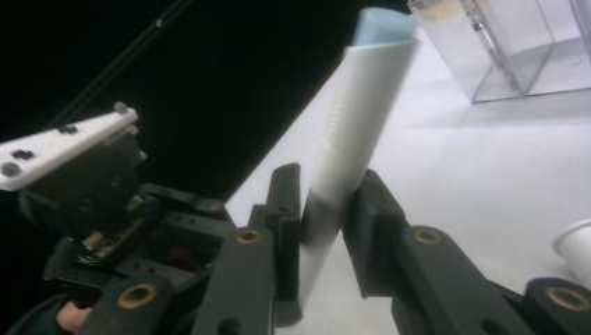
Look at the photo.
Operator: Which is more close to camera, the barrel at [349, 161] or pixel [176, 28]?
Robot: The barrel at [349, 161]
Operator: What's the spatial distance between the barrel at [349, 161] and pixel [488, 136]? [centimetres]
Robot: 19.3 centimetres
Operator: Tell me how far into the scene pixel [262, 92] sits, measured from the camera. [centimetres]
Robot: 119.2 centimetres
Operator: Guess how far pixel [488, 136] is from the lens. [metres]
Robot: 0.220 metres
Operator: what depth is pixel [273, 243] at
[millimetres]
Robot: 68 millimetres
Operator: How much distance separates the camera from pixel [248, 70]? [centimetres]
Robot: 116.8 centimetres
